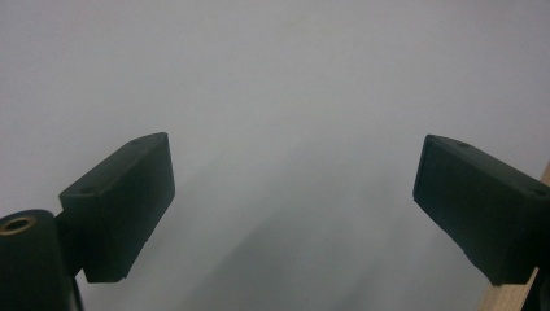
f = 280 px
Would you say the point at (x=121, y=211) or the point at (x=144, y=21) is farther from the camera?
I think the point at (x=144, y=21).

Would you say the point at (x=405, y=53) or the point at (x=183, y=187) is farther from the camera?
I think the point at (x=405, y=53).

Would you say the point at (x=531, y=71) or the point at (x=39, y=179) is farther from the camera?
I think the point at (x=531, y=71).

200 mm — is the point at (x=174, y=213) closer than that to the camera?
Yes.

